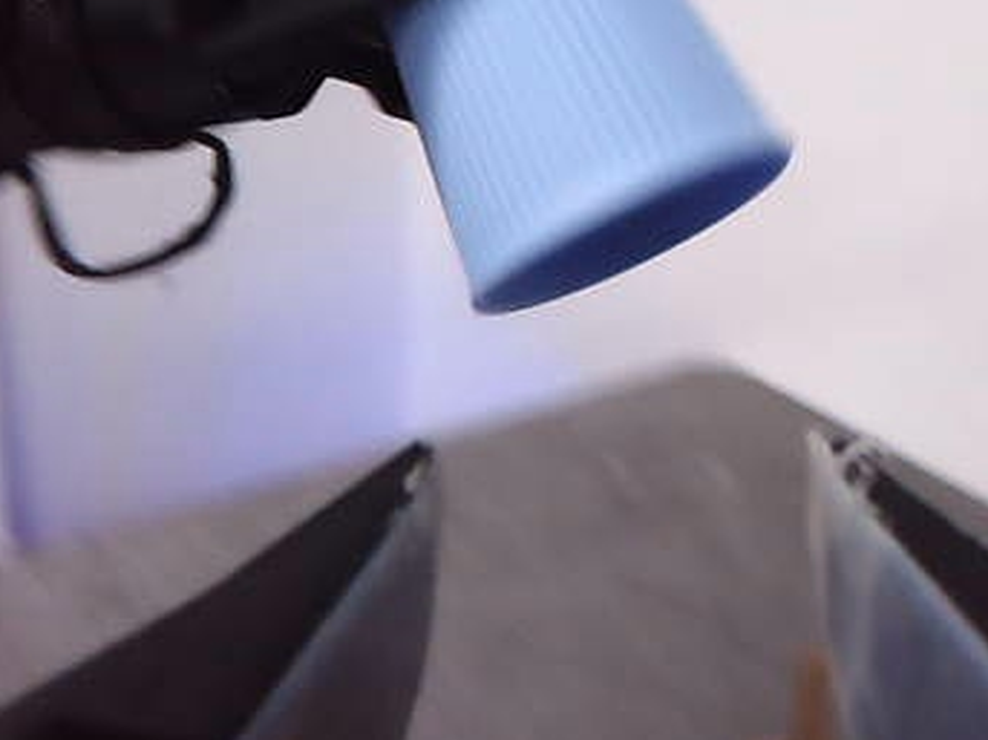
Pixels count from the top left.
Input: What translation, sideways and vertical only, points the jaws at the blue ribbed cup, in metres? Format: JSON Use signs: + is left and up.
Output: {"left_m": 0.012, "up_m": 0.002}
